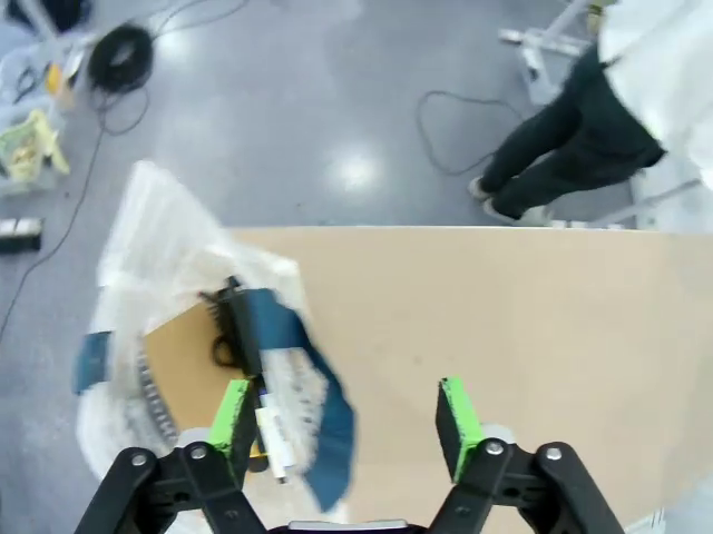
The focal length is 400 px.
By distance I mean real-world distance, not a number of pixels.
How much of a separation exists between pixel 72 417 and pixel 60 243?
28.27 inches

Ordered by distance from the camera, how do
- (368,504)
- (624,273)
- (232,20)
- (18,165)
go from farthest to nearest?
(232,20)
(18,165)
(624,273)
(368,504)

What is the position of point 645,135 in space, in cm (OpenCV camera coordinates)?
(62.9, -29.6, 68.0)

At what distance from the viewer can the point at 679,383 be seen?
22.86 inches

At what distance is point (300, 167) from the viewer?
1477 mm

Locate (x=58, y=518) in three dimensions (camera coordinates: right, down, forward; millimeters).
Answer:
(-1319, 1102, 1196)

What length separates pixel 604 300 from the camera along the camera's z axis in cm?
57.4

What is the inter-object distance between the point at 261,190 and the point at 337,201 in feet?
0.93

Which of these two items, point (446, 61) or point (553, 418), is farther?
point (446, 61)

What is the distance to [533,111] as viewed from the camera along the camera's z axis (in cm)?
162.4

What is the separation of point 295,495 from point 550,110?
3.726 ft

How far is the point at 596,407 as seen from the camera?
0.56 m

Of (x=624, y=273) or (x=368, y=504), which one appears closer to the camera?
(x=368, y=504)

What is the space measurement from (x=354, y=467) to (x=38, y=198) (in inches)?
68.49

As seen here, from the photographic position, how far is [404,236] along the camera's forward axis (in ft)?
1.84

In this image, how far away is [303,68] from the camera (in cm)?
153.9

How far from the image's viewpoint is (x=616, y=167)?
85.1cm
